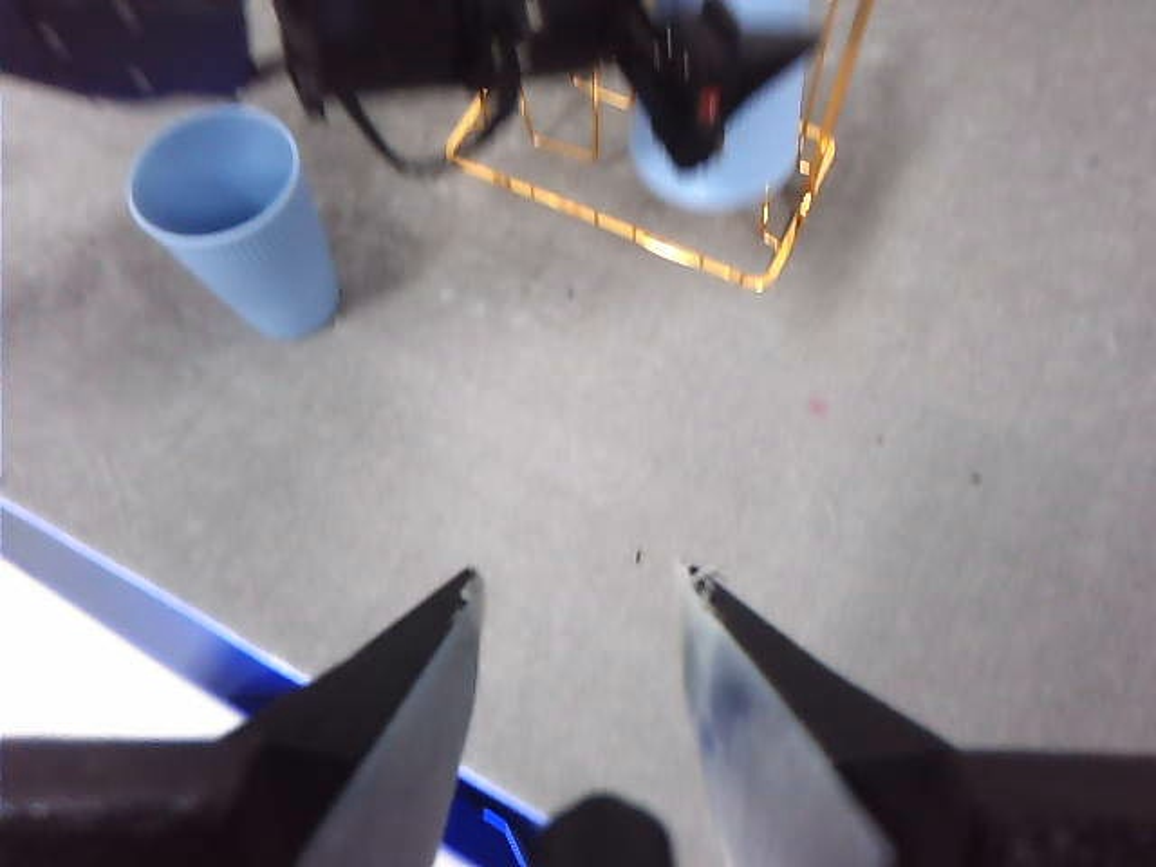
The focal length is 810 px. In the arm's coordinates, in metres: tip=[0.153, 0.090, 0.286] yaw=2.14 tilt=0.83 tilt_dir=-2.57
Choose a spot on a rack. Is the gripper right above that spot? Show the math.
Rack: pixel (615, 226)
Spot straight below the gripper: (583, 751)
Error right in the image: about 0.013 m
Error up in the image: about 0.305 m
Image right, in the arm's axes = (cos(yaw), sin(yaw)) = (cos(2.14), sin(2.14)) = (-0.539, 0.842)
Image up, in the arm's axes = (-sin(yaw), cos(yaw)) = (-0.842, -0.539)
Move = error right * image right + error up * image up = 0.013 * (-0.539, 0.842) + 0.305 * (-0.842, -0.539) = (-0.264, -0.153) m
Target = tip + move = (0.153, 0.090) + (-0.264, -0.153) = (-0.111, -0.063) m
Length of the move = sqrt((-0.264)^2 + (-0.153)^2) = 0.305 m
Lined up (within 0.02 m)? 0.305 >= 0.02, so no
